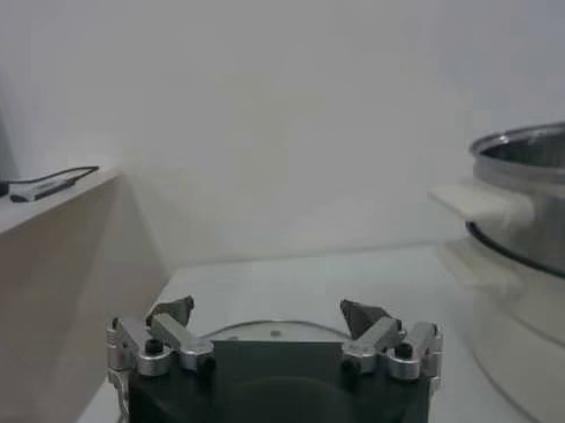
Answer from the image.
Report the depth value at the point at (x=43, y=266). (in centimeters)
74.0cm.

Report the depth value at the point at (x=357, y=233). (in centimeters)
69.2cm.

Report the depth value at the point at (x=71, y=264). (in centimeters)
73.6cm.

Report the depth value at the point at (x=361, y=53). (in centimeters)
60.9cm.

Report the depth value at the point at (x=27, y=20). (in centimeters)
61.2cm.

Report the depth value at the point at (x=30, y=141). (in centimeters)
66.9cm.

Give me the depth of the point at (x=219, y=182). (in centimeters)
67.5cm.

